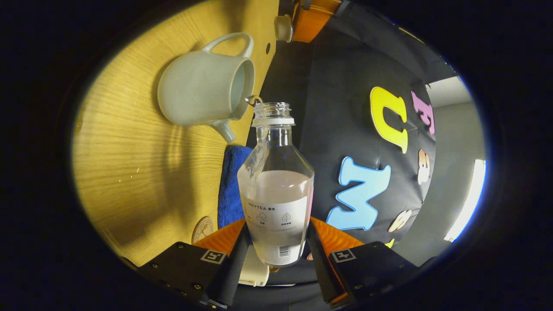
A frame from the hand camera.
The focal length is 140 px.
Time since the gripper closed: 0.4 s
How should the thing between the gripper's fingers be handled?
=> Grip it gently around the body and keep it upright, because it is open and has liquid inside that could spill.
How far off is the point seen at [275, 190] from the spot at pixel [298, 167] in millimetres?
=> 24 mm
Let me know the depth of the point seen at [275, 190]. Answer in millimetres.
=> 84 mm
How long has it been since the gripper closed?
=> 0.4 s
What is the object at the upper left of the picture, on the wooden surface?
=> It is a pale grey-green pitcher or jug with a handle.
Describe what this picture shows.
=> A fisheye view shows a gripper around a clear, open bottle of pale liquid, with a pale jug on a wooden surface to the left and colourful letters on a dark surface to the right.
